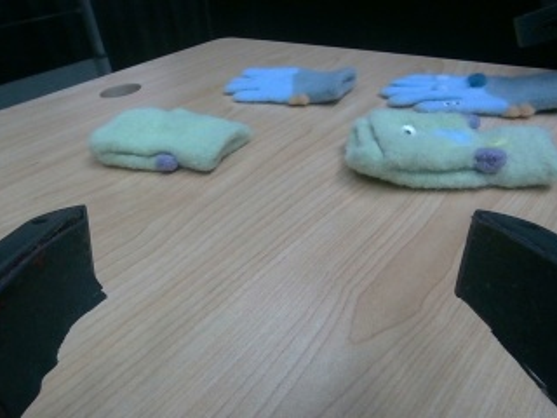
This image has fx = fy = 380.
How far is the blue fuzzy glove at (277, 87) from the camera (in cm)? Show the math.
Real span ≈ 12.8 cm
Opposite edges: (225, 87), (352, 87)
Span in pixels = 352 − 225 = 127 px
Distance = focal length × real span / span in pixels = 380 × 12.8 / 127 = 38.3 cm
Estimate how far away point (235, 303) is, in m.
0.167
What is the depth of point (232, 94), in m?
0.392
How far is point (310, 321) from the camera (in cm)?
15.5
